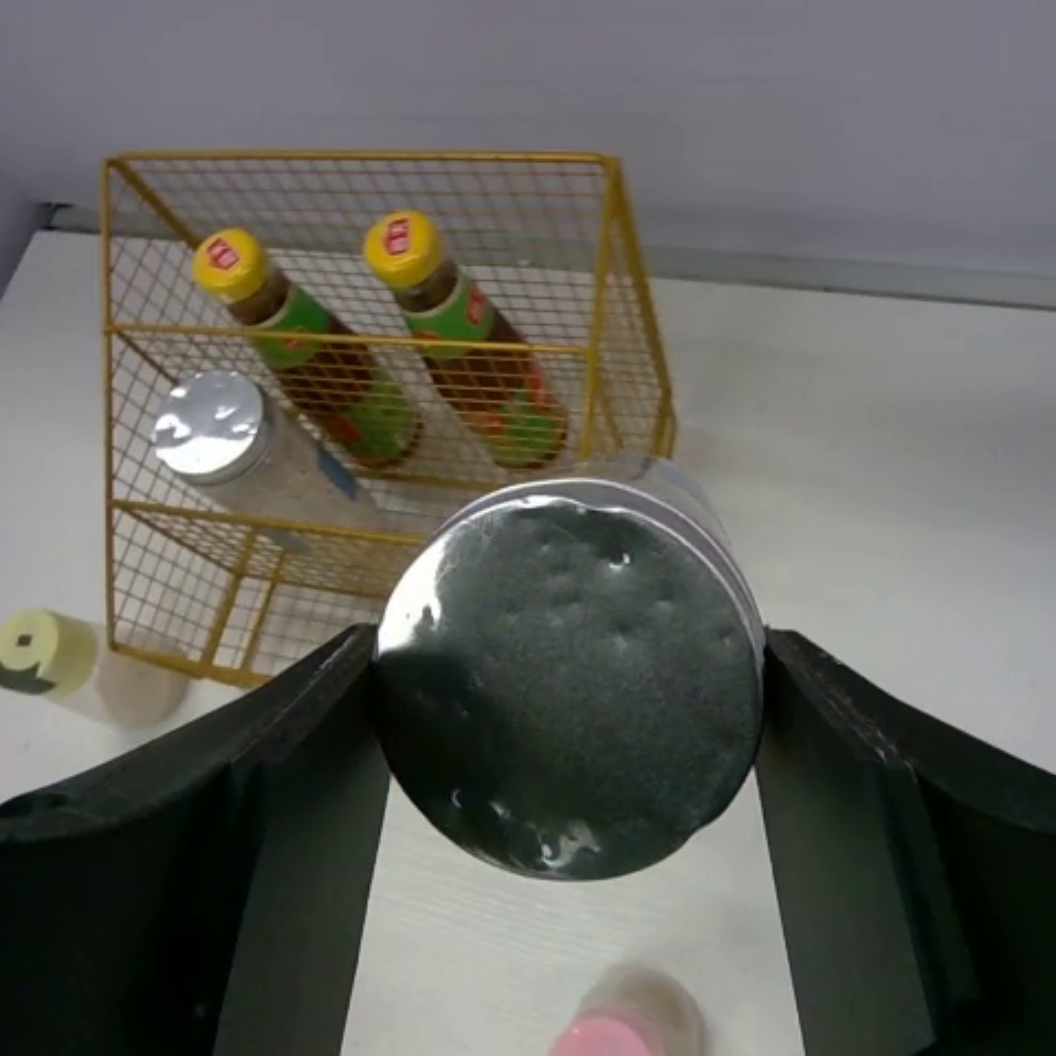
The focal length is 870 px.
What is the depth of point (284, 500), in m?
0.441
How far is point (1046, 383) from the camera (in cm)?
51.2
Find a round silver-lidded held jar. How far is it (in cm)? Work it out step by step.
Pixel: (575, 713)
Edges: (539, 480), (602, 879)
Size in the image = √((602 − 539)² + (879 − 480)²) = 404 px
True size ≈ 5.8 cm
Distance = focal length × true size / size in the image = 870 × 5.8 / 404 = 12.5 cm
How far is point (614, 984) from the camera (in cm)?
44.8
